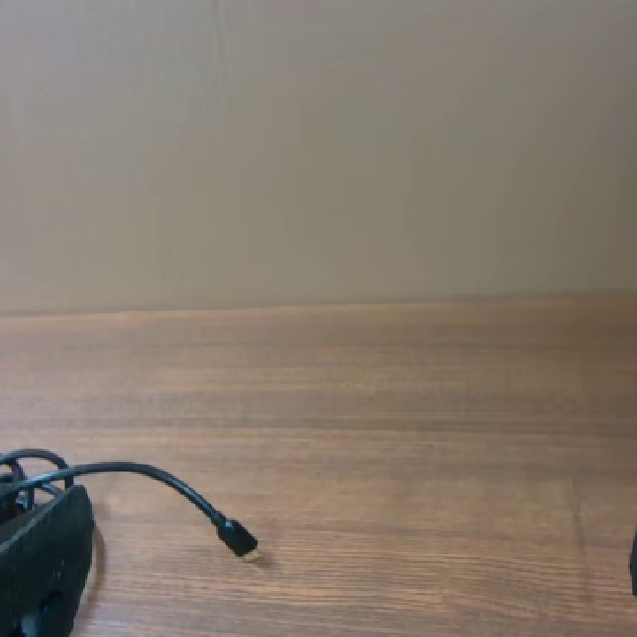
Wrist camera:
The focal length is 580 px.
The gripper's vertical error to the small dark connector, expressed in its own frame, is 17 centimeters down.
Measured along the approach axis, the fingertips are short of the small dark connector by 17 centimeters.
